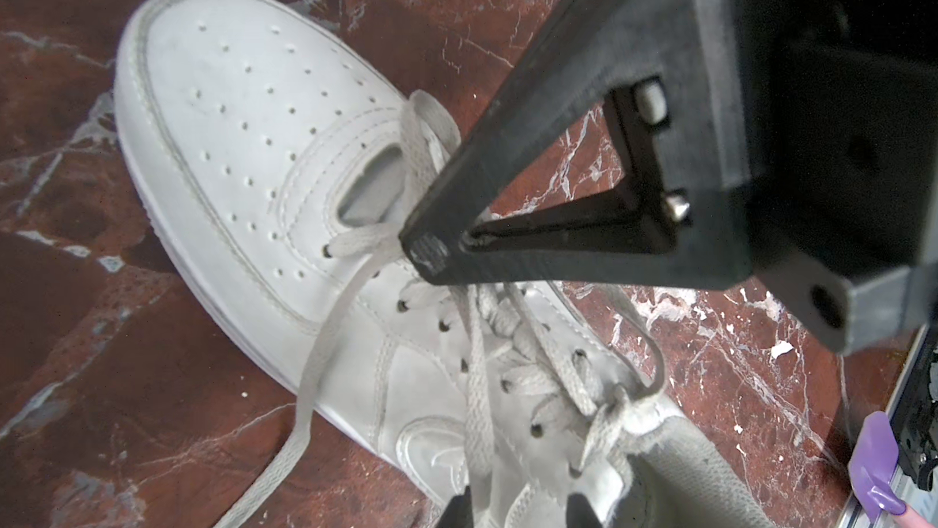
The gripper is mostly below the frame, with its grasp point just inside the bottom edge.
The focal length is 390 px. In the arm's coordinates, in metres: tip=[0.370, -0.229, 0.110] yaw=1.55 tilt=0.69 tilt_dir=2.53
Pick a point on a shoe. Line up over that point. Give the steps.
Shoe: at (285, 158)
Going straight down, the gripper lands at: (489, 492)
Offset right in the picture: about -0.056 m
Offset up in the picture: about 0.089 m
Picture right, in the arm's axes = (cos(yaw), sin(yaw)) = (cos(1.55), sin(1.55)) = (0.021, 1.000)
Picture up, in the arm's axes = (-sin(yaw), cos(yaw)) = (-1.000, 0.021)
Move = offset right * picture right + offset up * picture up = -0.056 * (0.021, 1.000) + 0.089 * (-1.000, 0.021) = (-0.090, -0.054) m
New position = tip + move = (0.370, -0.229) + (-0.090, -0.054) = (0.280, -0.283) m
Distance to move = sqrt((-0.090)^2 + (-0.054)^2) = 0.105 m
Lined up to begin with (within 0.02 m)? 0.105 >= 0.02, so no
